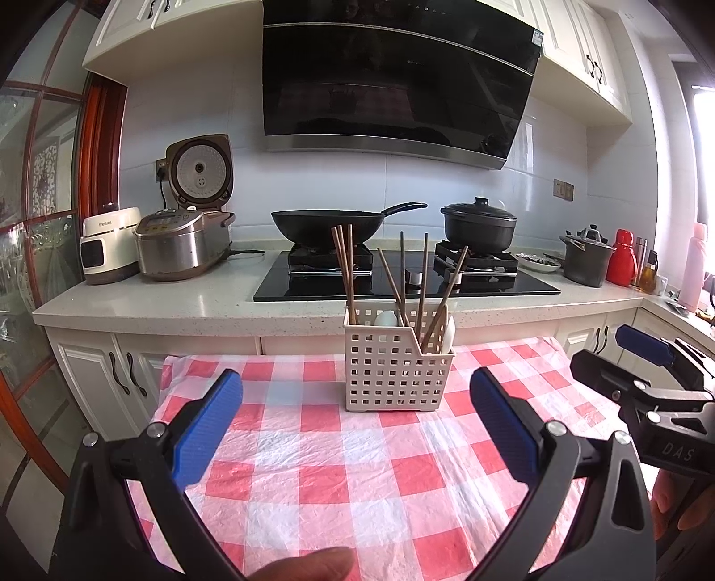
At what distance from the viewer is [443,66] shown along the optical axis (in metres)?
0.615

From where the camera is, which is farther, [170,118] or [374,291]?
[170,118]

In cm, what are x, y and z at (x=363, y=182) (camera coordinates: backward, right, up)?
(-97.3, 2.5, 41.6)

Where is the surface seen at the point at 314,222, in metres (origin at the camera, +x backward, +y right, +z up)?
(-0.616, -0.095, 0.164)

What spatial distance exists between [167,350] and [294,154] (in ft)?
2.553

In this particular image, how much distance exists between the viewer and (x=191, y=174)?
0.776 metres

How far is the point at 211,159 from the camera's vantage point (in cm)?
75.8

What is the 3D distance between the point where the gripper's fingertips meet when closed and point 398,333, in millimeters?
208

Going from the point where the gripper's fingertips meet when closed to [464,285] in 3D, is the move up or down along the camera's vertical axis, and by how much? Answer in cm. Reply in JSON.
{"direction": "up", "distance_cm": 5.6}

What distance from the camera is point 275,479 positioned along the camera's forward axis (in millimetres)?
261

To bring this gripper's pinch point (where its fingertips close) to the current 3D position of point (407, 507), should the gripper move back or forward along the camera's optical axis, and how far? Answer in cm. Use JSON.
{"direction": "forward", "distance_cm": 10.3}

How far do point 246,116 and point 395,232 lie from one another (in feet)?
2.434

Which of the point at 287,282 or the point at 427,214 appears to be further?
the point at 427,214

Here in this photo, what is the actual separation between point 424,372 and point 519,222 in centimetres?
111.6

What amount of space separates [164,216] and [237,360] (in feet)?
1.463

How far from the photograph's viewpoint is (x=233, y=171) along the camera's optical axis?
2.675 feet

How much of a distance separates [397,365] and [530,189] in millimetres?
1207

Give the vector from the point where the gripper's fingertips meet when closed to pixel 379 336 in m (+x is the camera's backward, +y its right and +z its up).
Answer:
(-0.204, 0.028, -0.017)

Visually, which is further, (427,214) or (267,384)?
(427,214)

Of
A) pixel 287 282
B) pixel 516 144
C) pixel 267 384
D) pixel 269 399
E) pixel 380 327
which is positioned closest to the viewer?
pixel 380 327

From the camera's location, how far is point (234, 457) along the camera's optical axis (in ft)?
0.934

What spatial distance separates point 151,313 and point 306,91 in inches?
29.27

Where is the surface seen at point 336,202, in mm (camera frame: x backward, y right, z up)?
(-988, -75, 342)

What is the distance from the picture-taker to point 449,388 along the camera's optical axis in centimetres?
43.4

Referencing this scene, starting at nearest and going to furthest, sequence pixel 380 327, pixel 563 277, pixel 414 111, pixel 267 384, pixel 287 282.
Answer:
pixel 380 327 < pixel 267 384 < pixel 287 282 < pixel 414 111 < pixel 563 277

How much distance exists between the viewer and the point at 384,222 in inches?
40.89

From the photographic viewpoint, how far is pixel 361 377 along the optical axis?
0.359 metres
